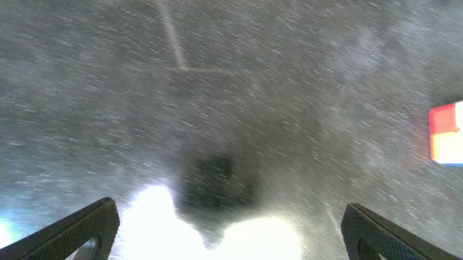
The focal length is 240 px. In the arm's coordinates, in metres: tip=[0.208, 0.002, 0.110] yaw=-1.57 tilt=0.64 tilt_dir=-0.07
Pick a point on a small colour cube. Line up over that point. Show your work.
Small colour cube: at (445, 115)
Going straight down, the gripper lands at: (225, 185)
Offset right in the picture: about 0.198 m
Offset up in the picture: about 0.066 m
Picture right, in the arm's axes = (cos(yaw), sin(yaw)) = (cos(-1.57), sin(-1.57)) = (0.001, -1.000)
Picture up, in the arm's axes = (-sin(yaw), cos(yaw)) = (1.000, 0.001)
Move = offset right * picture right + offset up * picture up = 0.198 * (0.001, -1.000) + 0.066 * (1.000, 0.001) = (0.066, -0.198) m
Target = tip + move = (0.208, 0.002) + (0.066, -0.198) = (0.274, -0.196) m
Distance to move = sqrt(0.066^2 + (-0.198)^2) = 0.209 m
Lined up to begin with (within 0.02 m)? 0.209 >= 0.02, so no
